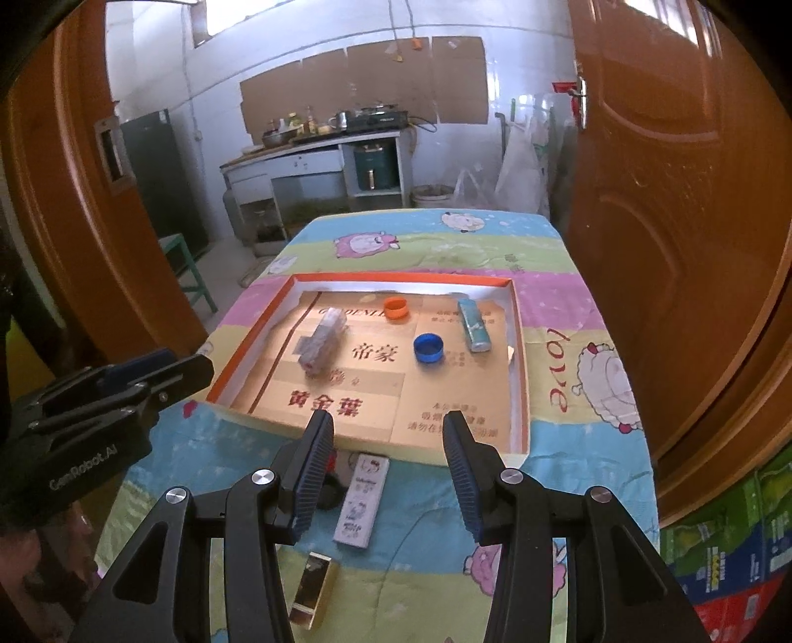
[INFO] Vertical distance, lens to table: 23.6cm.
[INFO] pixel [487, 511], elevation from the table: 15.4cm.
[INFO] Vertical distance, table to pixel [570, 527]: 15.2cm.
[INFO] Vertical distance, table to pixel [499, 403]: 0.0cm.
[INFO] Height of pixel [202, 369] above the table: 13.7cm.
